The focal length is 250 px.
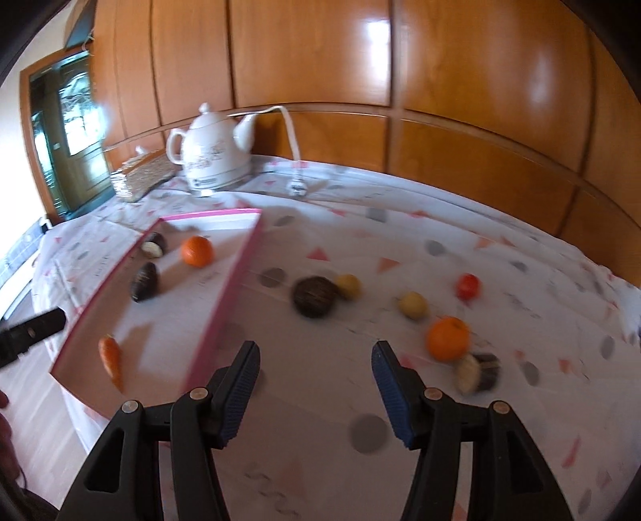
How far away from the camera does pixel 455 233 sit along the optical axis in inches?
11.90

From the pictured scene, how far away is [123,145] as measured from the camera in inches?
31.01

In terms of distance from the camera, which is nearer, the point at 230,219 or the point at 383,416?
the point at 383,416

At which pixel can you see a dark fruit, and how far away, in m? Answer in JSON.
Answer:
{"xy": [314, 296], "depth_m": 0.220}

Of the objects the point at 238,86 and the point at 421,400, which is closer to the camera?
the point at 421,400

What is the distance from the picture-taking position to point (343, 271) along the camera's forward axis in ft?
0.91

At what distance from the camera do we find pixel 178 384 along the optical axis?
17.0 centimetres

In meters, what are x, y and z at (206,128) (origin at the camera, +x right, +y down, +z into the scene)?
(-0.214, -0.298, 0.387)

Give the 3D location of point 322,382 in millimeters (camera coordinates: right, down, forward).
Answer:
(6, 81, 182)

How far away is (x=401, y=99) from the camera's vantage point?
13.02 inches

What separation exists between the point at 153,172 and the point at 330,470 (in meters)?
0.75

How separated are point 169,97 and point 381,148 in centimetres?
68.9

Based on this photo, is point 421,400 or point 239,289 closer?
point 421,400

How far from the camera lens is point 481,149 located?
0.31m

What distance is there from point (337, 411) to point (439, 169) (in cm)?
42.5

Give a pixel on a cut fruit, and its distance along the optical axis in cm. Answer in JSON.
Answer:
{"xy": [476, 373], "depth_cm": 15.0}

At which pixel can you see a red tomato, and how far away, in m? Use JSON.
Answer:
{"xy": [467, 287], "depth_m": 0.237}

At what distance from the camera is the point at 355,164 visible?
1.491ft

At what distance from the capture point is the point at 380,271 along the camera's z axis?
0.28 m

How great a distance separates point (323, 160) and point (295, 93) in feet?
0.54
